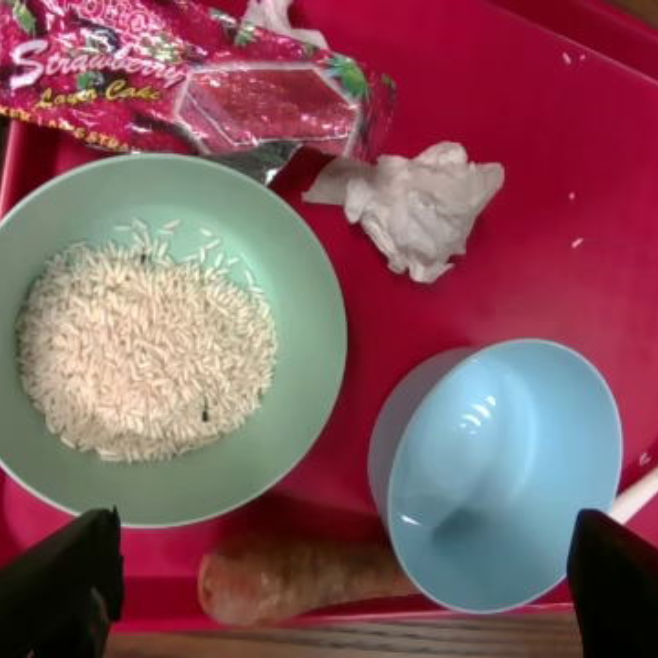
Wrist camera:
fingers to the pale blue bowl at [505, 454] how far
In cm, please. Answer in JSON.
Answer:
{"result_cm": 22}
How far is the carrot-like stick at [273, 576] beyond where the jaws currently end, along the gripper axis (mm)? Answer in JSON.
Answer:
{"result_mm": 89}
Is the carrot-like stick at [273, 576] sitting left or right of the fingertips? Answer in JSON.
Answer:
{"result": "left"}
